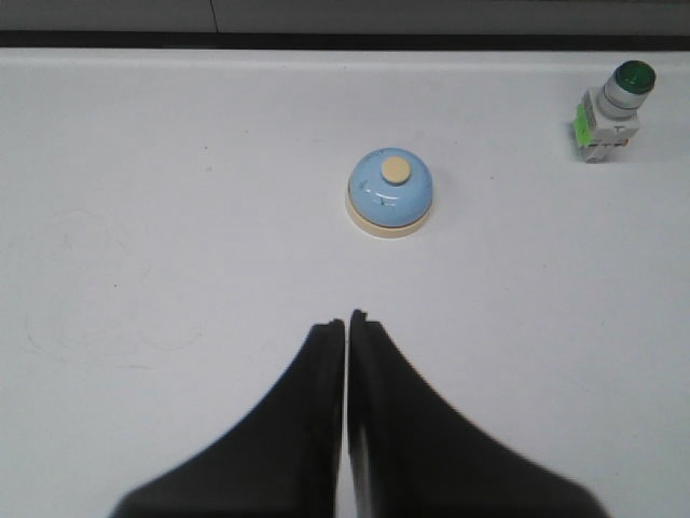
Give me the direct distance from pixel (390, 127) to pixel (77, 459).
A) 2.741 meters
B) 0.636 meters
C) 1.320 meters
D) 0.306 meters
D) 0.306 meters
Give me the direct distance from pixel (360, 57) to pixel (396, 33).
A) 0.080 meters
B) 0.037 meters
C) 0.174 meters
D) 0.017 meters
B) 0.037 meters
Give me the direct distance from pixel (198, 334) to pixel (447, 221).
A) 0.189 meters
B) 0.129 meters
C) 0.277 meters
A) 0.189 meters
So how far away from us is pixel (447, 221) in this picture?
A) 0.384 meters
B) 0.247 meters
A) 0.384 meters
Report the depth value at pixel (77, 459).
A) 0.196 meters
B) 0.307 meters
B) 0.307 meters
whether pixel (198, 334) is farther from the viewer than pixel (27, 130)
A) No
B) Yes
A) No
Please tell me the depth of pixel (360, 57) as seen from the camera.
A) 0.445 meters
B) 0.286 meters
A) 0.445 meters
camera to pixel (390, 127) distance pls
A) 0.417 meters
B) 0.858 meters
C) 0.203 meters
A) 0.417 meters
